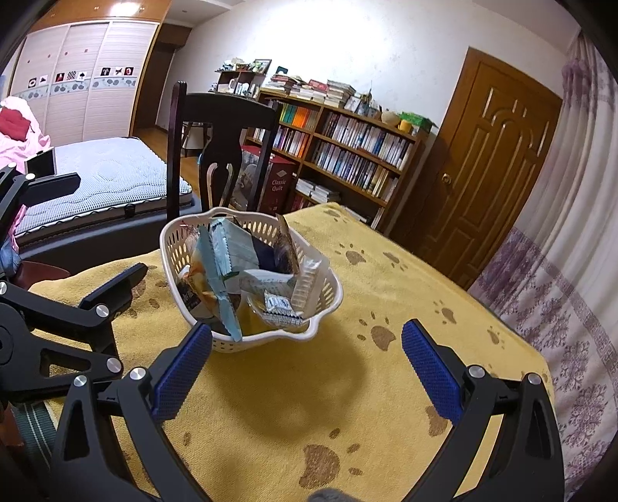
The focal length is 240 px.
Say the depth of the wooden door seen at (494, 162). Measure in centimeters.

The depth is 119.0 cm.

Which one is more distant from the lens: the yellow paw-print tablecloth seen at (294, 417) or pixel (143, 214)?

Pixel (143, 214) is farther.

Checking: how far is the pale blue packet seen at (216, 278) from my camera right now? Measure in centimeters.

The pale blue packet seen at (216, 278) sits about 15.9 cm away.

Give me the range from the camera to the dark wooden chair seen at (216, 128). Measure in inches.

Roughly 24.4 in.

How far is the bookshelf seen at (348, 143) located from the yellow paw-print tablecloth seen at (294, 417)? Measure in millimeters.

Around 1836 mm.

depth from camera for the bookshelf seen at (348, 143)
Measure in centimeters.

Around 168.1 cm.

